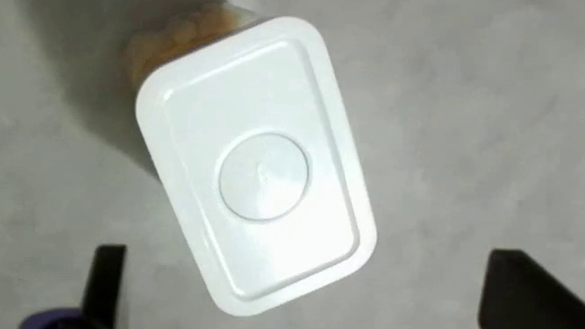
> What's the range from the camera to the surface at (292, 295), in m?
0.395 m
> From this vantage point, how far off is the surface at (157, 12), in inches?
18.7 in
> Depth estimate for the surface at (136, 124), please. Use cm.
49.7 cm
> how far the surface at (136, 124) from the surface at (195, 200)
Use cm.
16.5 cm
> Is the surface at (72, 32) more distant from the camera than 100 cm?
no
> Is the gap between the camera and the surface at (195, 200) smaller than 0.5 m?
yes
